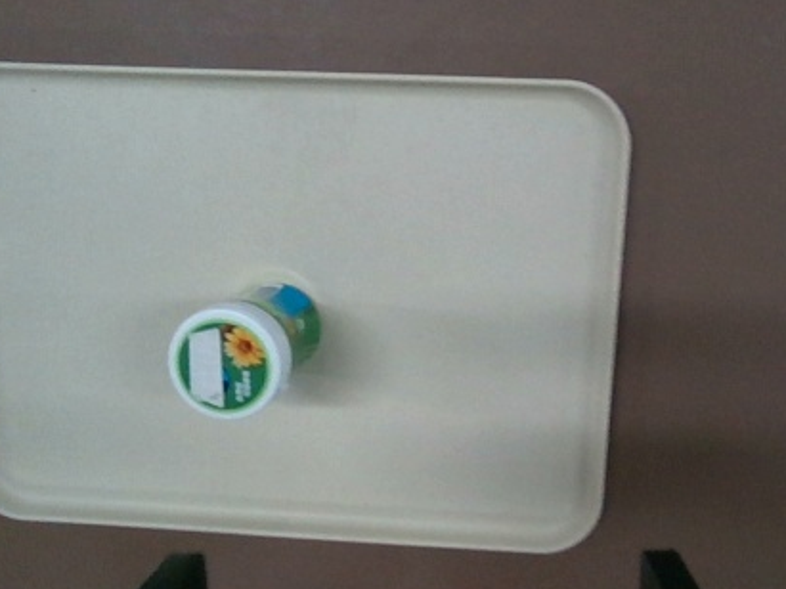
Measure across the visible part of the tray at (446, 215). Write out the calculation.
Actual size ≈ 27.0 cm
Opposite edges: (266, 533), (281, 72)
Size in pixels = √((281 - 266)² + (533 - 72)²) = 461 px
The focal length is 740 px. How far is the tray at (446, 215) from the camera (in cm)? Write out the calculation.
Distance from the camera = focal length · actual size / size in pixels = 740 · 27.0 / 461 = 43.3 cm
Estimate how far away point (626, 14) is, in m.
0.383
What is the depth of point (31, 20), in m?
0.397
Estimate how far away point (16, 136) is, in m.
0.408
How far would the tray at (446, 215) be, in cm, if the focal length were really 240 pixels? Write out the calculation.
Distance from the camera = focal length · actual size / size in pixels = 240 · 27.0 / 461 = 14.1 cm
